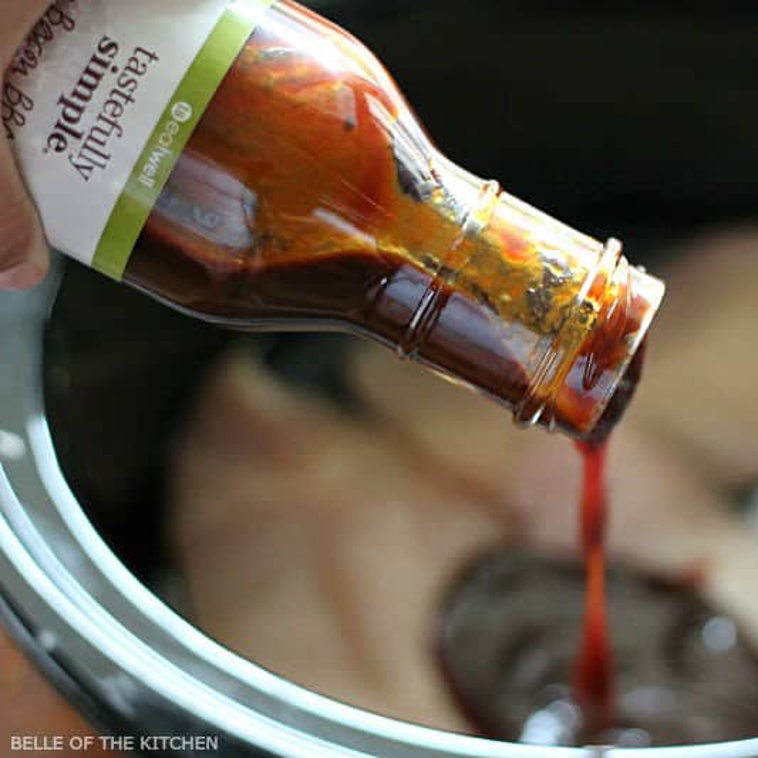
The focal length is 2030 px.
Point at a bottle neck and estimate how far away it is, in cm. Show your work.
Pixel: (539, 302)
Edge pixels: (431, 162), (627, 401)
Size in pixels = √((627 − 431)² + (401 − 162)²) = 309 px
Real size ≈ 6.2 cm
Depth = focal length × real size / size in pixels = 2030 × 6.2 / 309 = 40.7 cm
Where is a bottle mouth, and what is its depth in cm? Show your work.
Pixel: (596, 351)
Edge pixels: (561, 431), (633, 266)
Size in pixels = √((633 − 561)² + (431 − 266)²) = 180 px
Real size ≈ 3.7 cm
Depth = focal length × real size / size in pixels = 2030 × 3.7 / 180 = 41.7 cm
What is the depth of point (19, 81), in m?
0.391
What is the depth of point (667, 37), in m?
0.559
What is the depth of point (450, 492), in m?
0.586
